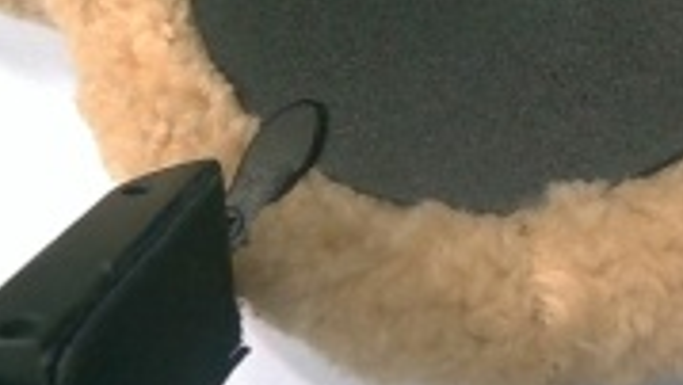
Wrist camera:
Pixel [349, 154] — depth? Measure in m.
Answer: 0.096 m
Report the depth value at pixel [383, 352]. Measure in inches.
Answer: 3.4 in
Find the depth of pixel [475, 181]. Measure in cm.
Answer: 8.8 cm
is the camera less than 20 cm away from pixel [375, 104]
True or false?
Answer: true
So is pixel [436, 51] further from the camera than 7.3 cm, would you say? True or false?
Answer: true
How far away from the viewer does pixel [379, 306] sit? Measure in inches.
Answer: 3.4 in
